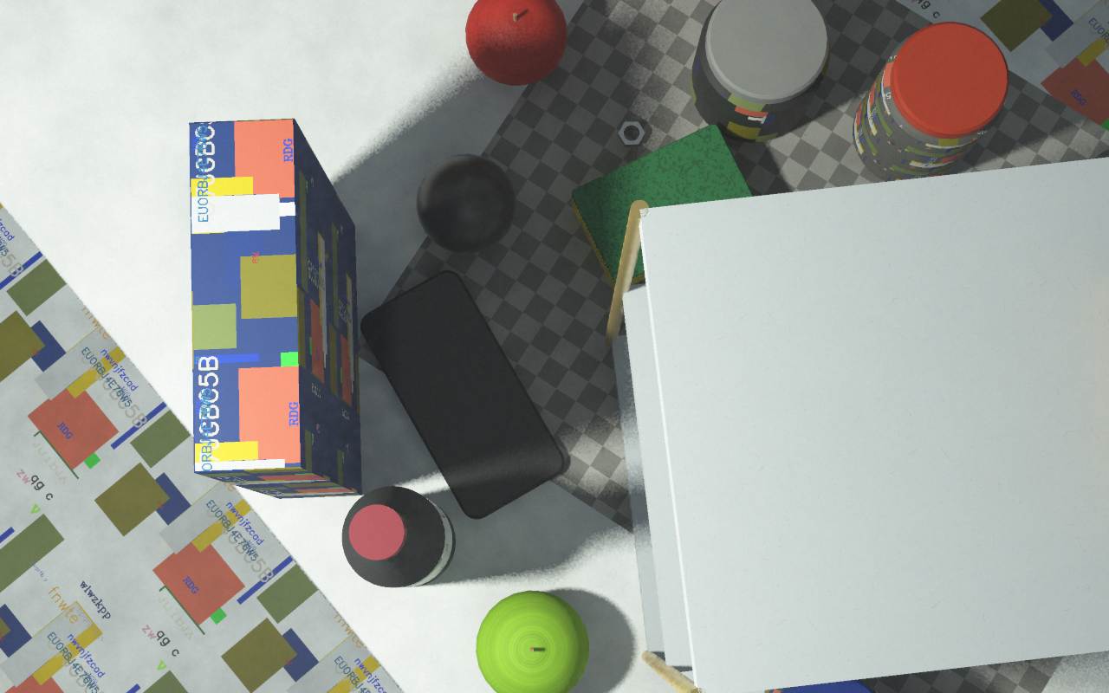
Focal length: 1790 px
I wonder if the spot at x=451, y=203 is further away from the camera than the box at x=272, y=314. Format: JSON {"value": true}
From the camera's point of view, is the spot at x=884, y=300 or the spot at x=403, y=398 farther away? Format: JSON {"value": "spot at x=403, y=398"}
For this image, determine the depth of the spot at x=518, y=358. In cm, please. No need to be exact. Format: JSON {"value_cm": 121}
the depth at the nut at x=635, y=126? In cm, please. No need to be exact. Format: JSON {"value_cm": 123}
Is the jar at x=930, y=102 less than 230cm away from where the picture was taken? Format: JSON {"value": true}
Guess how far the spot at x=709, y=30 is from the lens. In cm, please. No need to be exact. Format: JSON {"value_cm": 114}
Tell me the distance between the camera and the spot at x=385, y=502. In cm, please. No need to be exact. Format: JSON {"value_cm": 103}
